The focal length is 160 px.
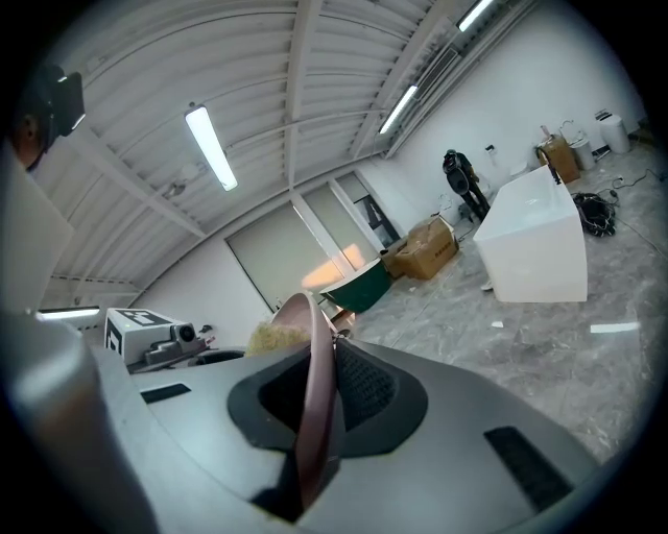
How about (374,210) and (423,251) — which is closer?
(423,251)

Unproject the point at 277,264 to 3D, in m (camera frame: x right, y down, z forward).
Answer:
(-1.128, 0.011, 3.046)

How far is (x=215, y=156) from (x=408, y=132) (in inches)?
164.56

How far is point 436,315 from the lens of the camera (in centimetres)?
136.8

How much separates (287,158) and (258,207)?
47.83 inches

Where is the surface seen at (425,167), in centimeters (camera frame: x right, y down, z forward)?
(242.4, -255.9, 346.5)

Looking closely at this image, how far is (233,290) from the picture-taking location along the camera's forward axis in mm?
2662

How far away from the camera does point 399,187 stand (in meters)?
3.936

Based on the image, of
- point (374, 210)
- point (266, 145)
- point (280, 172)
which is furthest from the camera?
point (374, 210)

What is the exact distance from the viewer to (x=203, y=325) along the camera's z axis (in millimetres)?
2360

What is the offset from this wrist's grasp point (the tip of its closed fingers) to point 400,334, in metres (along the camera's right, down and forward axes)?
(0.699, 0.681, 1.389)

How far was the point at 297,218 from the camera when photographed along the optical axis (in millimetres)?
3295

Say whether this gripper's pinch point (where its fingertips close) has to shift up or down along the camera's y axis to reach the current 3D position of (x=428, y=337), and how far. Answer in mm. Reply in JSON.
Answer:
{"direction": "down", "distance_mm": 598}

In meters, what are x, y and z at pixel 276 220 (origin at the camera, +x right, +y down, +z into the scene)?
(-1.218, -0.915, 3.168)

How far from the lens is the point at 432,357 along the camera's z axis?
0.994 m

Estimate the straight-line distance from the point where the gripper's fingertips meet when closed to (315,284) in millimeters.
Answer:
3095

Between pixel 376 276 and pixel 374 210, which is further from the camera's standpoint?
pixel 374 210

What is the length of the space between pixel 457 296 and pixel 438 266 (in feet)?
2.710

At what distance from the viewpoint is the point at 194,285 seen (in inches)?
96.69

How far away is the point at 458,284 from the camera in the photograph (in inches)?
59.86

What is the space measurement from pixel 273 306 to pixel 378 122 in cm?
446.9

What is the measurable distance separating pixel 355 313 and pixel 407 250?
4.516ft

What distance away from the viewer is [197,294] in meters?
2.445

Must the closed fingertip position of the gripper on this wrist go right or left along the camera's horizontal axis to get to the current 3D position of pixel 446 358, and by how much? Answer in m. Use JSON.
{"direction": "right", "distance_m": 0.821}

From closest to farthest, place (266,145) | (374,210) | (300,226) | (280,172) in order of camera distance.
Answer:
1. (266,145)
2. (280,172)
3. (300,226)
4. (374,210)

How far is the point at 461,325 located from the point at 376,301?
1.605 m
